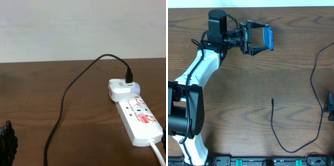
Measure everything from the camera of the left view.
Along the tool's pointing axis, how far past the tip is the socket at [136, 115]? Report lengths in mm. 187
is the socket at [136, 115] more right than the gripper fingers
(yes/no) yes
